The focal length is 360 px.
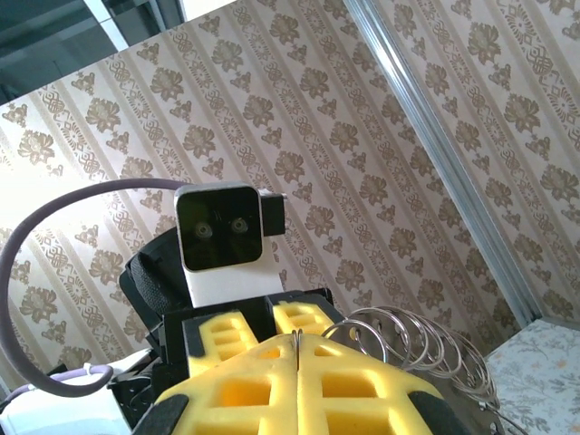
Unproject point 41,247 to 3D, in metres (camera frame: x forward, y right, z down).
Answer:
(0.684, -0.491, 0.060)

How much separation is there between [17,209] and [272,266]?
0.713 meters

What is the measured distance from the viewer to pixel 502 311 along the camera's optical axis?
831mm

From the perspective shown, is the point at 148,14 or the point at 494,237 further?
the point at 148,14

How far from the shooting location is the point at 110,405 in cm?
28.1

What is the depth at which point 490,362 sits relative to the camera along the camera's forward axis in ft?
2.371

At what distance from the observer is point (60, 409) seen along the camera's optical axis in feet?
1.036

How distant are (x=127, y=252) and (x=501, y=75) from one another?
2.501 feet

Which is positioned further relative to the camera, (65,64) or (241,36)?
(65,64)

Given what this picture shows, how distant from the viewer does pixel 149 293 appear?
0.247 metres

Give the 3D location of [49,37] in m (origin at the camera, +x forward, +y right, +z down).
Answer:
(2.569, -1.786, -1.318)

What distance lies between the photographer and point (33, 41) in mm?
2532

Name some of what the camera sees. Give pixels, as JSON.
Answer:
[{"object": "keyring", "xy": [426, 349]}]

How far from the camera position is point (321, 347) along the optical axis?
8.2cm

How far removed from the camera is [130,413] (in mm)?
272

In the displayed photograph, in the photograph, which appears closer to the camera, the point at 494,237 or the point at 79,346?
the point at 79,346

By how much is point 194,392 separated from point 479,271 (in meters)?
0.894

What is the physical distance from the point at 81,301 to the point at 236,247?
2.155ft
